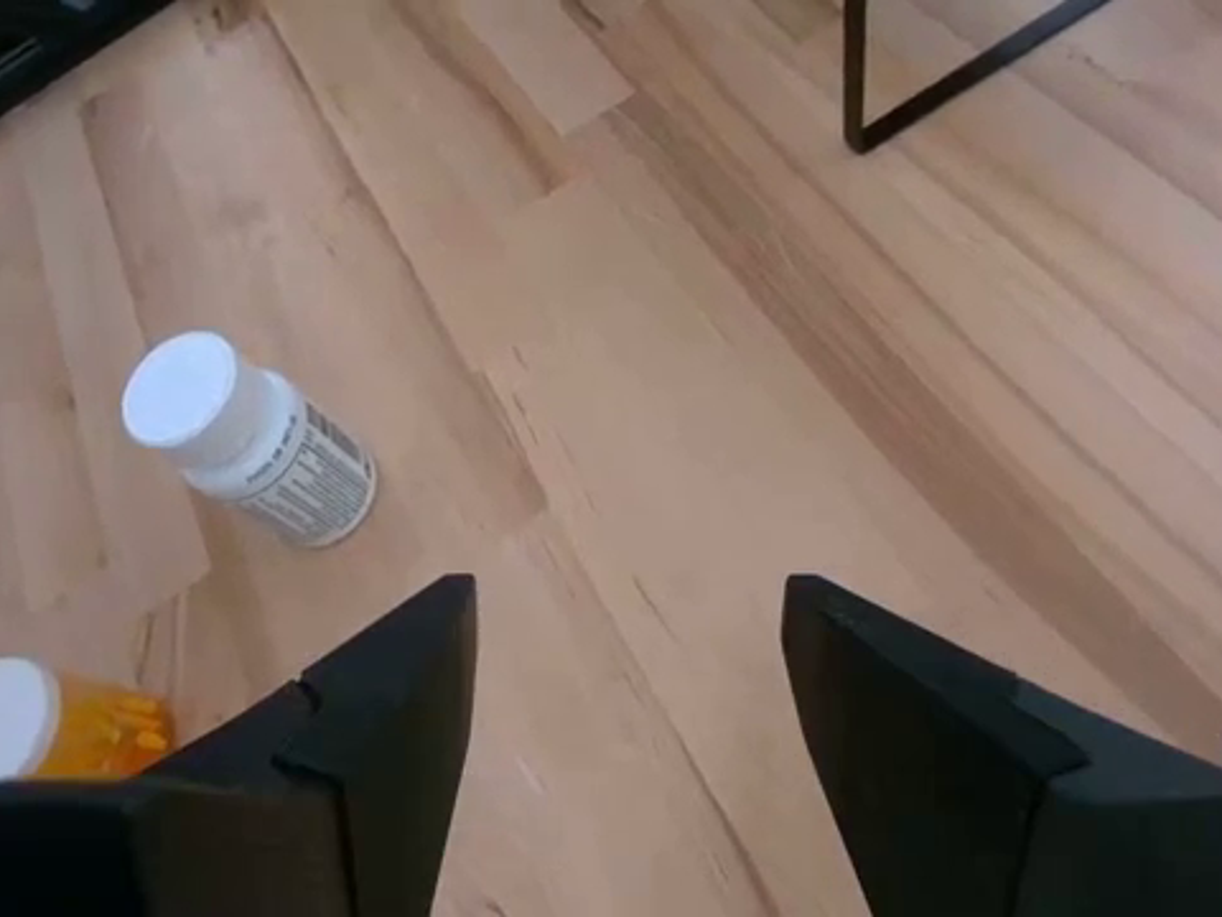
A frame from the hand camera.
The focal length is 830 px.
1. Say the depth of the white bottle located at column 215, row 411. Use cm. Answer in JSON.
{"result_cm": 26.3}
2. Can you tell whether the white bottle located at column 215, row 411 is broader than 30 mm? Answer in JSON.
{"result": true}
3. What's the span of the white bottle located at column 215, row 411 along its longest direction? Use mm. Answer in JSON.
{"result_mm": 101}
